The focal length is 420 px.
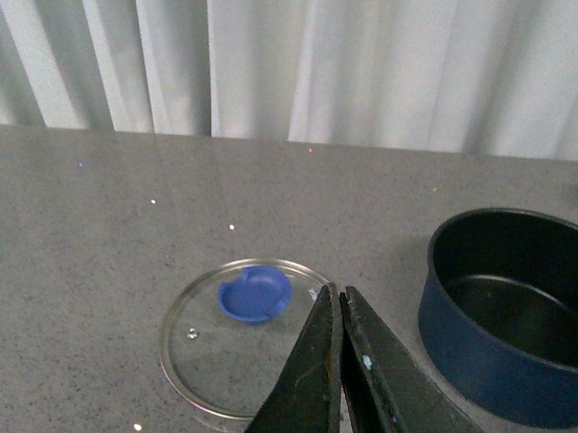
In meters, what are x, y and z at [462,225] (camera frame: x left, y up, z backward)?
(-0.156, -0.008, -0.372)

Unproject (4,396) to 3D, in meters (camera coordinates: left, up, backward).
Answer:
(0.217, -0.138, -0.322)

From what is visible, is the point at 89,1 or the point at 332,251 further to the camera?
the point at 89,1

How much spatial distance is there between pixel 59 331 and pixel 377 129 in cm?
51.4

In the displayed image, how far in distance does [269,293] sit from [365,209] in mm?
225

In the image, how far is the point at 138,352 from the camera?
35.3cm

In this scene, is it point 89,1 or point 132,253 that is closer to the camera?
point 132,253

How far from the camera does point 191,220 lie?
511mm

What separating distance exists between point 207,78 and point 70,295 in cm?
40.6

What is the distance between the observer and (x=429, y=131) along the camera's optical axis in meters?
0.64

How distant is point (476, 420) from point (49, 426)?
1.018 feet

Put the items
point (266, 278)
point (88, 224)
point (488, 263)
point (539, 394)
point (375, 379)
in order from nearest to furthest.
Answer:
point (375, 379)
point (539, 394)
point (266, 278)
point (488, 263)
point (88, 224)

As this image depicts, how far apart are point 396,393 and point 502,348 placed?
0.24 m

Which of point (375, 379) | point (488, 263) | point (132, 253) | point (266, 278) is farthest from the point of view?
point (132, 253)

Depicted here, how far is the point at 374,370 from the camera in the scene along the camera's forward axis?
70mm

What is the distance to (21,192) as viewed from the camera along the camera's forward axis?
0.57m

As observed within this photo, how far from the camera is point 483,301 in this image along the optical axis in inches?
15.52

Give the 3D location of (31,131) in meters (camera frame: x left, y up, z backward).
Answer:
(0.451, 0.150, -0.735)

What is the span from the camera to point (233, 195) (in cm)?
55.8

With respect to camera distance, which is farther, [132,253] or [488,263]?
[132,253]

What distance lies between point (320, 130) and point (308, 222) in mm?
226

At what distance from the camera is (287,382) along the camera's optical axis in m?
0.07

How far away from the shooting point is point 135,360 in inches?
13.66
